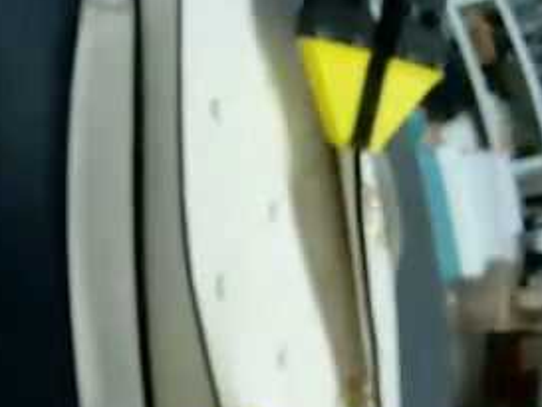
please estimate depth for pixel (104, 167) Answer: 13.6 centimetres
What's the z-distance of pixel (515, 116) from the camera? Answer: 257.9 centimetres
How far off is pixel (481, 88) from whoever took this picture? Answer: 243.1 centimetres
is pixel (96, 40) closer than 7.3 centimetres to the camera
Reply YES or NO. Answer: NO
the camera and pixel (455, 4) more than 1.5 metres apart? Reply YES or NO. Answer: YES
